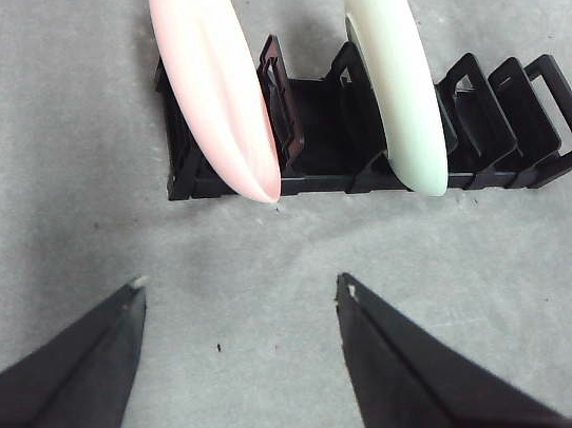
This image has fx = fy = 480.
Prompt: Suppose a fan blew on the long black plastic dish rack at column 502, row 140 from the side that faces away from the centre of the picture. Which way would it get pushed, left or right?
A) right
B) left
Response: B)

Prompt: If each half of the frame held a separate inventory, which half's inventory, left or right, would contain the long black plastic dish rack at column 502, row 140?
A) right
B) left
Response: A)

